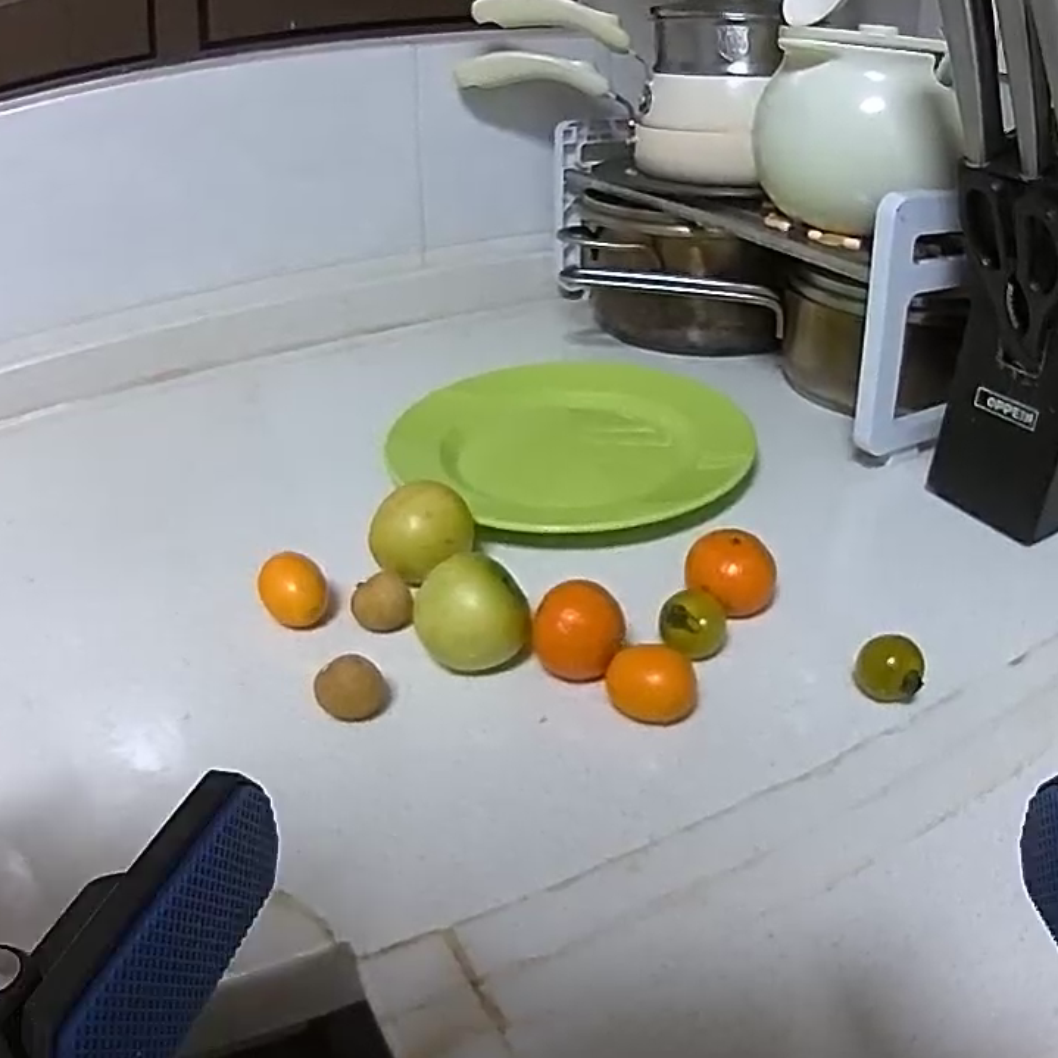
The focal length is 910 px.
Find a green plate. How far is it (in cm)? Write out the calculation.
Pixel: (551, 446)
Edge pixels: (386, 448), (755, 448)
Size in pixels = 755 - 386 = 369 px
True size ~ 22.2 cm
Depth = focal length * true size / size in pixels = 910 * 22.2 / 369 = 54.7 cm
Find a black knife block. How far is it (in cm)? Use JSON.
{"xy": [1042, 446], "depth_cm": 46.1}
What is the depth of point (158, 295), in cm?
66.1
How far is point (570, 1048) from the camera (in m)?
0.23
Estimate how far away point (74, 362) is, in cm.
62.8
